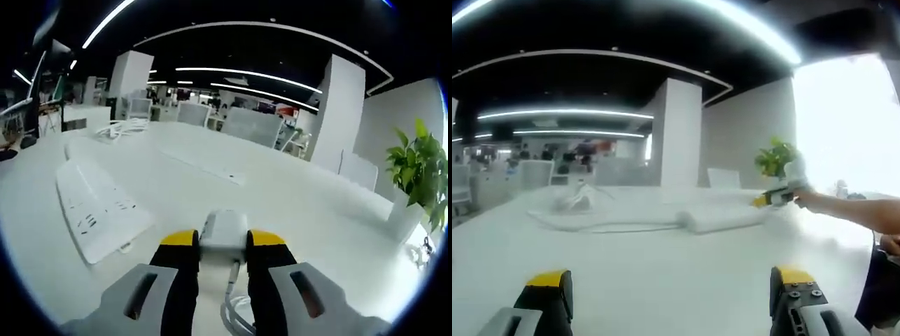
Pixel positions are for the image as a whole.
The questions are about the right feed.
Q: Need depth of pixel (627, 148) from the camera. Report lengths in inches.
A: 153.8
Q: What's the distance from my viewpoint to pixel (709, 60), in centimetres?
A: 222.0
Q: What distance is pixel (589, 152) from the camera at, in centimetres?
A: 355.5
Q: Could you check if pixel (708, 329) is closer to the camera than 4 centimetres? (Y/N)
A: N.
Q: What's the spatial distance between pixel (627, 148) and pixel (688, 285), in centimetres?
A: 395.5
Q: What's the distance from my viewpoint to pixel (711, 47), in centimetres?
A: 193.2
